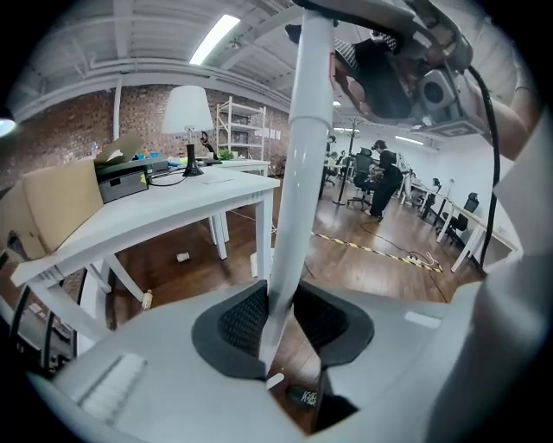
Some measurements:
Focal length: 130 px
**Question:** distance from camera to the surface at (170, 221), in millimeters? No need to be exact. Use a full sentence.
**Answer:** In this image, the depth of the surface at (170, 221) is roughly 247 mm.

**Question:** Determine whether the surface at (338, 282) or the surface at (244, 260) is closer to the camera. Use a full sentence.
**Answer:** In the depth comparison of the surface at (338, 282) and the surface at (244, 260), the closer one is the surface at (338, 282).

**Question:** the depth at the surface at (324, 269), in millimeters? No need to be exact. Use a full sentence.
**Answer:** The camera's distance to the surface at (324, 269) comes out to 1056 mm.

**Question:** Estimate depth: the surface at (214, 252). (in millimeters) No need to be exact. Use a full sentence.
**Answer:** The picture puts the surface at (214, 252) at a depth of 1141 mm.

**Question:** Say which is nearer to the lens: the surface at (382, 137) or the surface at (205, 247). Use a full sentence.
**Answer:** Looking at the surface at (382, 137) and the surface at (205, 247), the camera sits closer to the surface at (205, 247).

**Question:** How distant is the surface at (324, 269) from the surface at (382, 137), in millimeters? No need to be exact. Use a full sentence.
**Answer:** The distance of the surface at (382, 137) from the surface at (324, 269) is about 6429 mm.

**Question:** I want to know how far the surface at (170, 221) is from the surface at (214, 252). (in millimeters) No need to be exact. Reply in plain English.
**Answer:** Straight-line distance, the surface at (170, 221) to the surface at (214, 252): 1008 mm.

